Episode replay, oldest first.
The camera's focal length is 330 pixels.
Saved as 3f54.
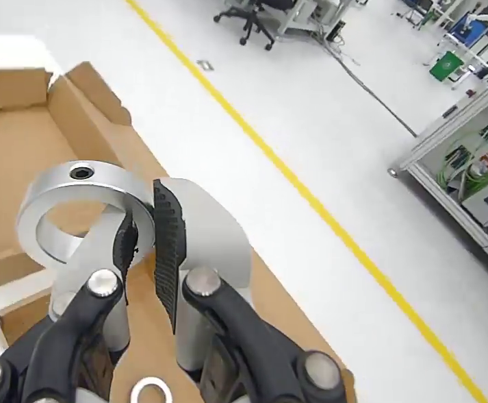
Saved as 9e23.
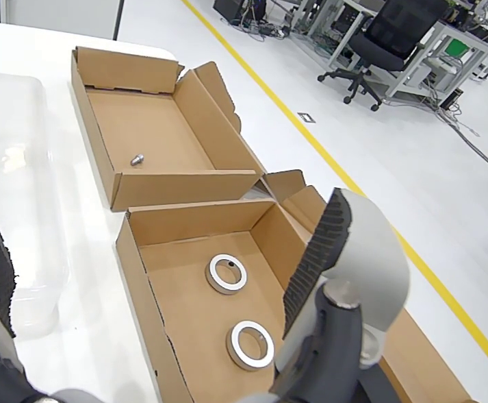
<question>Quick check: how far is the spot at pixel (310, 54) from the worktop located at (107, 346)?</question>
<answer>408 centimeters</answer>
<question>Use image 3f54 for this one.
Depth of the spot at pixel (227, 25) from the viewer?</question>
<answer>322 centimeters</answer>
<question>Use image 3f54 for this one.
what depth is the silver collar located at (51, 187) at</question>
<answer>11 centimeters</answer>
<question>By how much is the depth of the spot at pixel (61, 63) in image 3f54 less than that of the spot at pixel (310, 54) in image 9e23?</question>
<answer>217 centimeters</answer>
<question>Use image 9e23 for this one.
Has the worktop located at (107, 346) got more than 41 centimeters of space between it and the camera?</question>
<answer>no</answer>
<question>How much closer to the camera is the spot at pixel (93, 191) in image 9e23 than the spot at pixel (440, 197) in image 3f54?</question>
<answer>248 centimeters</answer>
